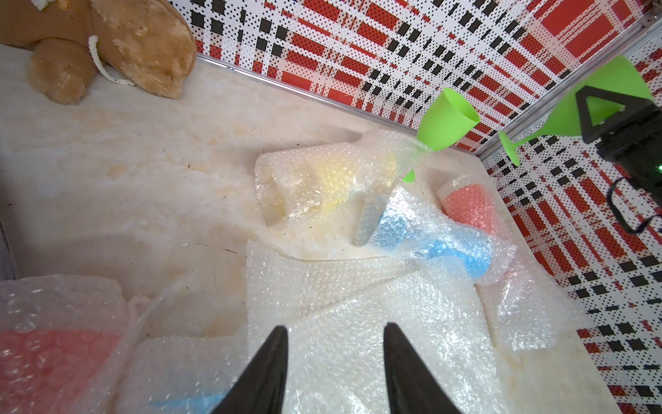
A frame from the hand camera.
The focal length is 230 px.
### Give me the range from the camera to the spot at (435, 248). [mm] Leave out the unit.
350

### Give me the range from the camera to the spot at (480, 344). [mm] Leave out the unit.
349

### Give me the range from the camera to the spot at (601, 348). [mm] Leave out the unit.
542

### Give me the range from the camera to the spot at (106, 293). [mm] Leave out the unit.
158

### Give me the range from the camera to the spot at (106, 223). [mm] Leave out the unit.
232

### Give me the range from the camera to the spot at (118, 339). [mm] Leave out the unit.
155

